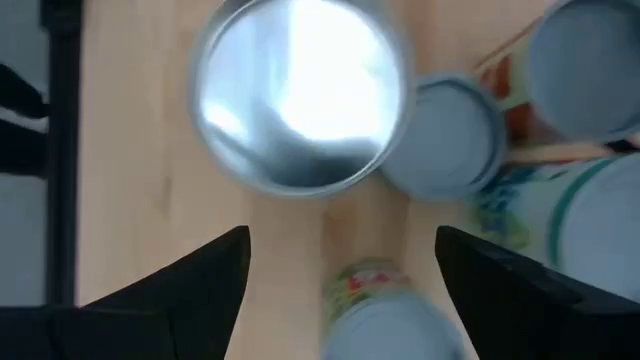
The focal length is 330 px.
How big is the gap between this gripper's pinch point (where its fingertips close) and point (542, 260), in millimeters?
75

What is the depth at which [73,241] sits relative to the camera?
0.194 metres

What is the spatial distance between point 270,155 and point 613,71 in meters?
0.157

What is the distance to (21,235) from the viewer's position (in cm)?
19.5

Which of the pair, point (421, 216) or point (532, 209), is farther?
point (421, 216)

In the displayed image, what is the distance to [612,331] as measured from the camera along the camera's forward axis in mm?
50

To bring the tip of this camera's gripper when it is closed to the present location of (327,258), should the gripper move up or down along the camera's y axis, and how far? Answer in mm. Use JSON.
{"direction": "down", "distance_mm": 27}

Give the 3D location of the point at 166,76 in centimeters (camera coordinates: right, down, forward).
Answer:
(-9.0, -6.3, 19.3)

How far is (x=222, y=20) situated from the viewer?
0.095 meters

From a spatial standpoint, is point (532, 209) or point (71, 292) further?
point (71, 292)

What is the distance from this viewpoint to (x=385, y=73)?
0.326ft

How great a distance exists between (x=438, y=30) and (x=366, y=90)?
0.124m

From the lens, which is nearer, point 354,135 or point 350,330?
point 354,135

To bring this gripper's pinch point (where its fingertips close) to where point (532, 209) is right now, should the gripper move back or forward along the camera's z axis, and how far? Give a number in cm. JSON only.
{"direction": "forward", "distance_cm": 1.9}

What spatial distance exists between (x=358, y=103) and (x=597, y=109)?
0.117 meters

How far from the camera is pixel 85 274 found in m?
0.194

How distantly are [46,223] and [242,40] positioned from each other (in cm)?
18.3

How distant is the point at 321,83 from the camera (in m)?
0.100

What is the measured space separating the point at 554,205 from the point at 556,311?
0.073 m

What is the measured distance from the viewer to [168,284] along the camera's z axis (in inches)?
2.58

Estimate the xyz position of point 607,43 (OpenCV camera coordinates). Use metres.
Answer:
(0.127, -0.061, 0.141)

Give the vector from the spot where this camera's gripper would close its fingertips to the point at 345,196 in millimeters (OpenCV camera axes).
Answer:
(6, -10, 84)

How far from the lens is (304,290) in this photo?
19.4 cm

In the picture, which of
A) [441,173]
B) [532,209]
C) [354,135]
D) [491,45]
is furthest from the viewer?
[491,45]

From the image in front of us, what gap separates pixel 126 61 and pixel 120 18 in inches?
1.02

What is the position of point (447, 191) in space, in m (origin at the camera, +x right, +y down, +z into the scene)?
(0.065, 0.004, 0.163)

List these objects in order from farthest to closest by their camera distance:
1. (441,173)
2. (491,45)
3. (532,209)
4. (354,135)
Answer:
(491,45) > (441,173) > (532,209) > (354,135)
